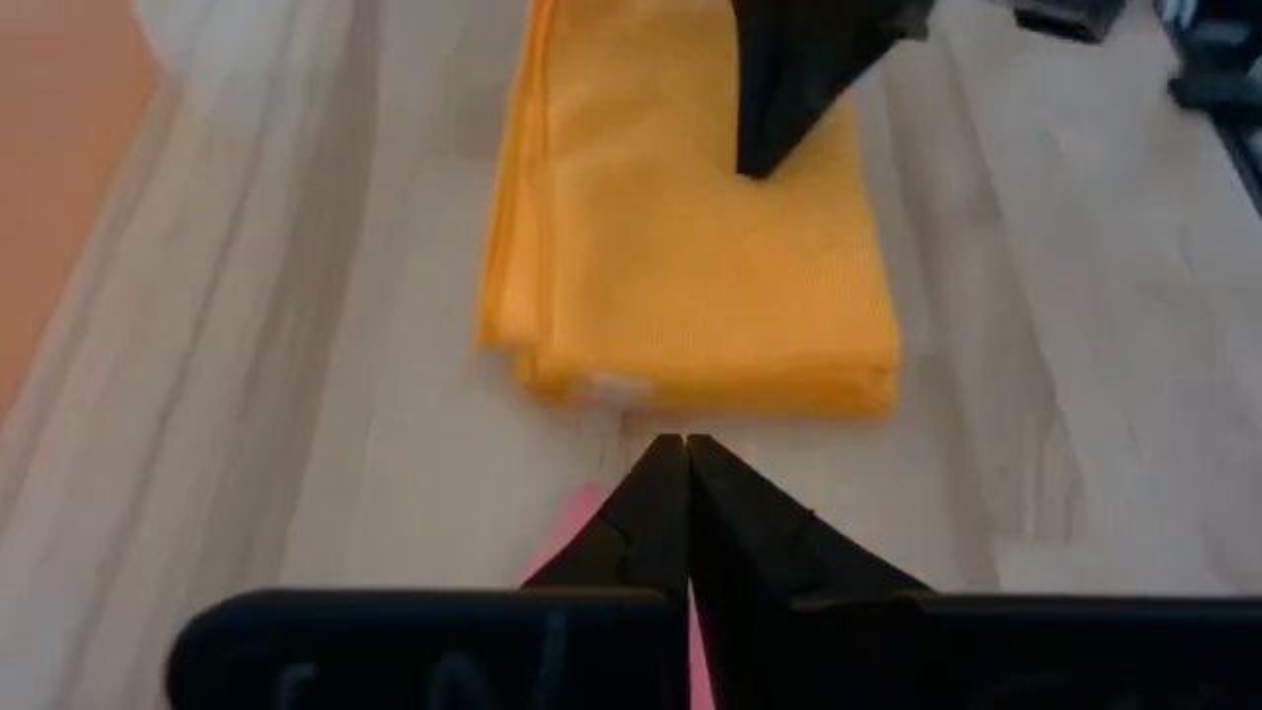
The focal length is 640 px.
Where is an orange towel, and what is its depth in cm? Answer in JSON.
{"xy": [685, 279], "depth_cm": 23.0}
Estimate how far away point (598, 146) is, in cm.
25.1
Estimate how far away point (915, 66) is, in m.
0.340
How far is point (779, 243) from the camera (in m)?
0.239
